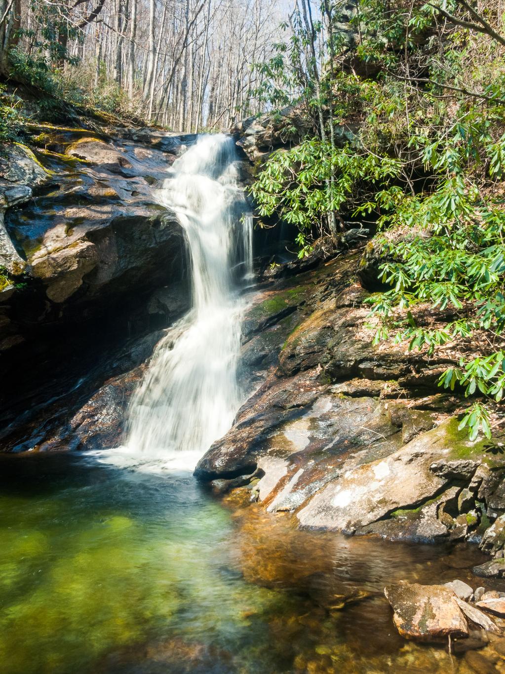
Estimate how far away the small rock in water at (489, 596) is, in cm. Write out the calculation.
Endpoints: (480, 597), (502, 593)
Real size ~ 17.0 cm
Size in the image = sqrt((502 - 480)**2 + (597 - 593)**2) = 22 px
Focal length ~ 420 px
Distance from the camera = focal length * real size / size in the image = 420 * 17.0 / 22 = 324.5 cm
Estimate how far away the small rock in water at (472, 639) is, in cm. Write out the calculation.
Endpoints: (452, 644), (488, 637)
Real size ~ 25.0 cm
Size in the image = sqrt((488 - 452)**2 + (644 - 637)**2) = 37 px
Distance from the camera = focal length * real size / size in the image = 420 * 25.0 / 37 = 283.8 cm
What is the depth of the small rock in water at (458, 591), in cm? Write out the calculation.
Endpoints: (446, 583), (470, 600)
Real size ~ 24.2 cm
Size in the image = sqrt((470 - 446)**2 + (600 - 583)**2) = 29 px
Distance from the camera = focal length * real size / size in the image = 420 * 24.2 / 29 = 350.5 cm
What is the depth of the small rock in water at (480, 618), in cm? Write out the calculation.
Endpoints: (457, 603), (501, 631)
Real size ~ 36.9 cm
Size in the image = sqrt((501 - 457)**2 + (631 - 603)**2) = 52 px
Distance from the camera = focal length * real size / size in the image = 420 * 36.9 / 52 = 298.0 cm
